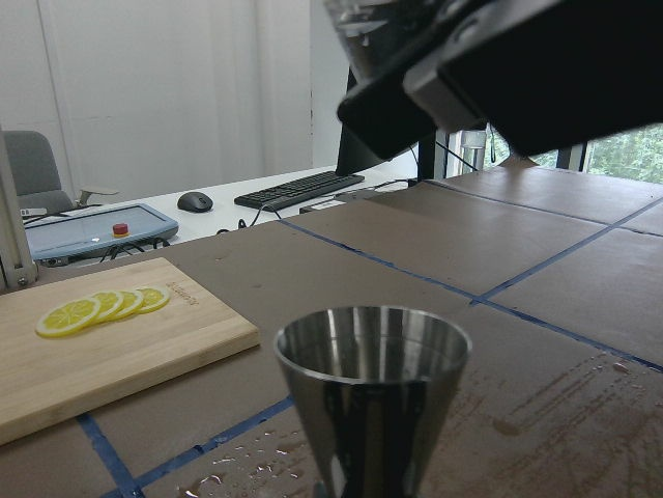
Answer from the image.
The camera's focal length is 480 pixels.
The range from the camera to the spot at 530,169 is 49.0in.
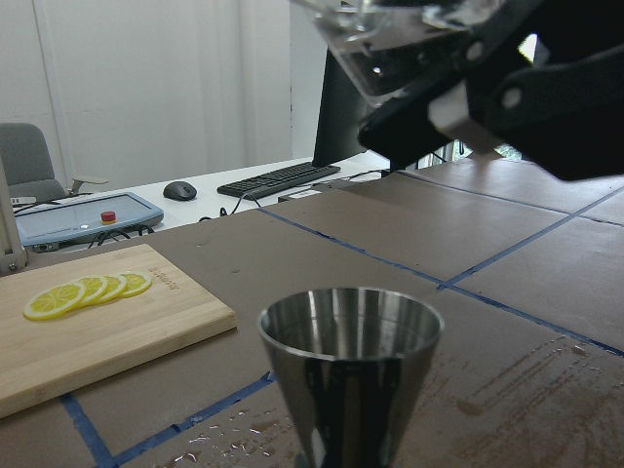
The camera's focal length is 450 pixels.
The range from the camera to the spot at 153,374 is 15.2in.
